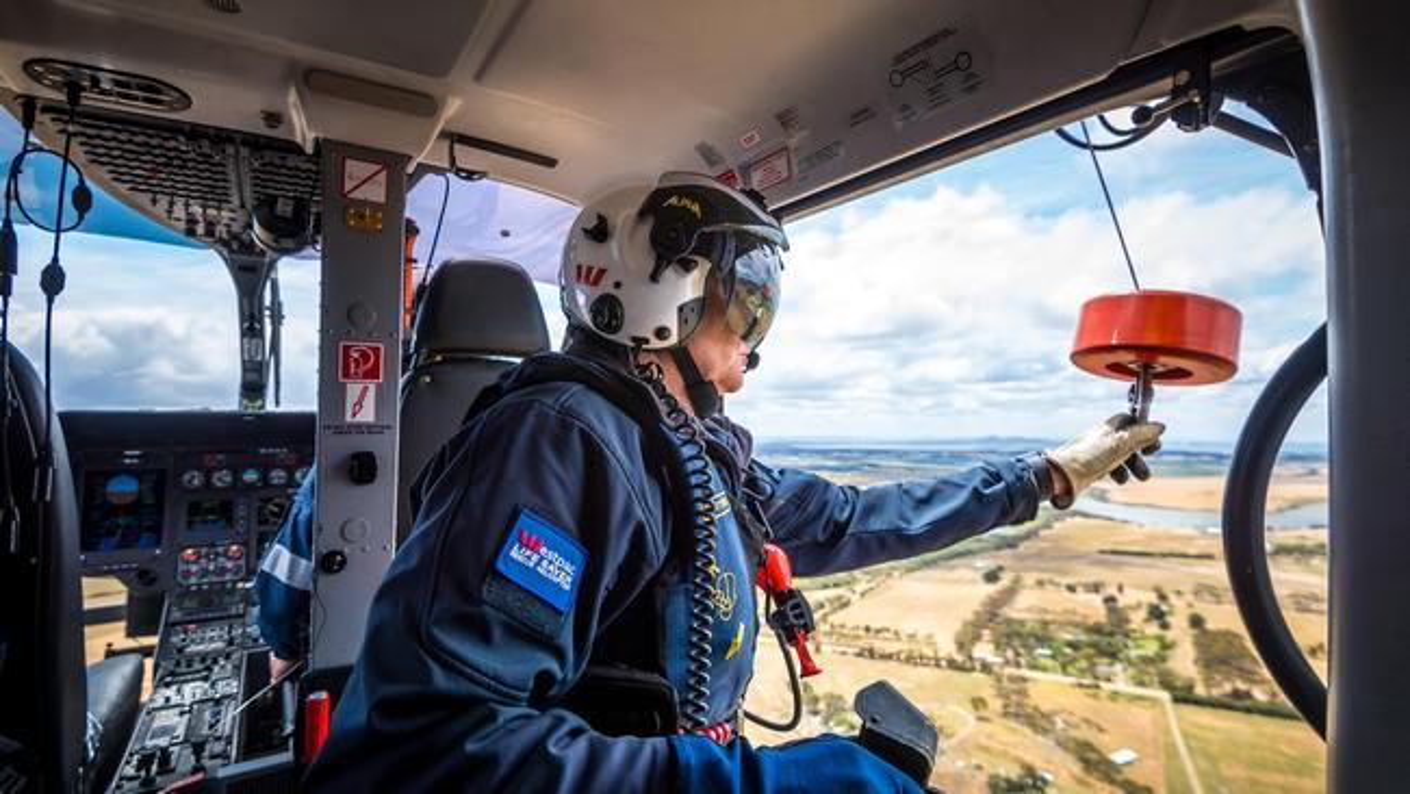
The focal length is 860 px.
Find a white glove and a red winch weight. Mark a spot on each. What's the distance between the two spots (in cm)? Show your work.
White glove: at (1105, 454), depth ≈ 132.9 cm
Red winch weight: at (1159, 337), depth ≈ 102.3 cm
Gap in the image plane ≈ 17.9 cm
Depth gap = 132.9 - 102.3 = 30.6 cm
Distance = √(gap in the image plane² + depth gap²) = √(17.9² + 30.6²) = 35.5 cm
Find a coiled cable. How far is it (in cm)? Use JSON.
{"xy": [699, 547], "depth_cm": 89.3}
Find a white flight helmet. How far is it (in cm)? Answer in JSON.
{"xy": [671, 261], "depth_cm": 105.5}
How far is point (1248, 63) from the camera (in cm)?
103.8
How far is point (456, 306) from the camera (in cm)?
179.8
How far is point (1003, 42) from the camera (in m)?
1.157
